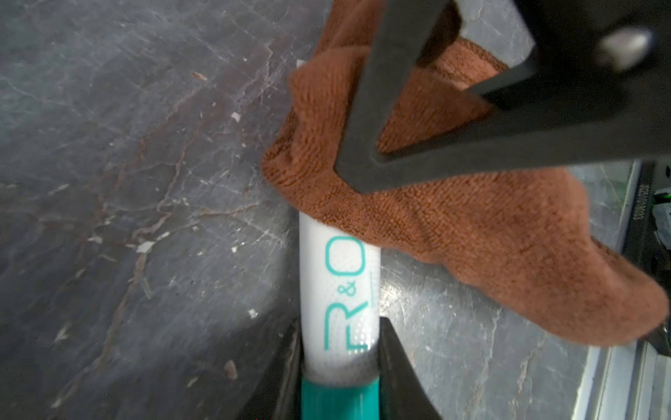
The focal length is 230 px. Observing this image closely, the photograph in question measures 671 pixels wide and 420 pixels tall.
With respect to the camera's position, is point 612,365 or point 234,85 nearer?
point 234,85

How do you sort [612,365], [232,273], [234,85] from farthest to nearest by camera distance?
[612,365], [234,85], [232,273]

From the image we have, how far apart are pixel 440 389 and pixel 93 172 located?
0.571 ft

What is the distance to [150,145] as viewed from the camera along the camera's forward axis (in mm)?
99

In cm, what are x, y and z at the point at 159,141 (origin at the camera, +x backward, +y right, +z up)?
(-10.1, -7.6, 2.5)

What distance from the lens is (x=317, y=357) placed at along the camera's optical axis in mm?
75

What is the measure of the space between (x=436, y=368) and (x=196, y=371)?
105mm

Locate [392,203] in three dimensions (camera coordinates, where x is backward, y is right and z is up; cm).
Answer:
(-8.2, 2.0, 0.0)

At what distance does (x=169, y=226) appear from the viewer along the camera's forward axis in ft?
0.309

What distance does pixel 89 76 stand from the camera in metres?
0.098

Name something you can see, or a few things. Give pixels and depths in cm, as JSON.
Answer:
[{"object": "toothpaste tube", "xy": [339, 291], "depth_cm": 7.9}]

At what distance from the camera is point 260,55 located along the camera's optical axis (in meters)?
0.126

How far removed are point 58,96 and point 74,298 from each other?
2.93 inches

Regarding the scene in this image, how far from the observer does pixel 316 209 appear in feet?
0.276

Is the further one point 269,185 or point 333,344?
point 269,185

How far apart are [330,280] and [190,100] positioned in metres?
0.100

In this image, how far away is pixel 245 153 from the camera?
0.111 m

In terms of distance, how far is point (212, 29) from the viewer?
0.121 meters
